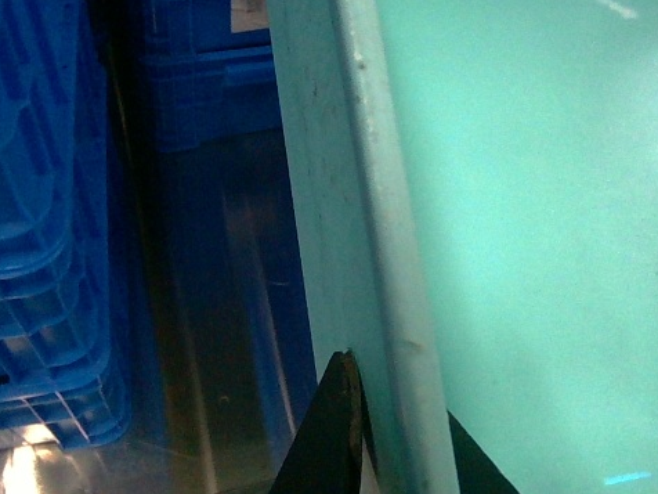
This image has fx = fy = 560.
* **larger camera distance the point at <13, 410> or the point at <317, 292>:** The point at <13, 410>
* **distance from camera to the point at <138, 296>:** 56.1 centimetres
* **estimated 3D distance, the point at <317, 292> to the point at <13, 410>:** 45.6 centimetres
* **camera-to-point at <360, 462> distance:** 7.2 centimetres
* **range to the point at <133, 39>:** 61.2 centimetres
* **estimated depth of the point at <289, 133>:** 13.0 centimetres
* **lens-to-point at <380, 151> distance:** 6.3 centimetres
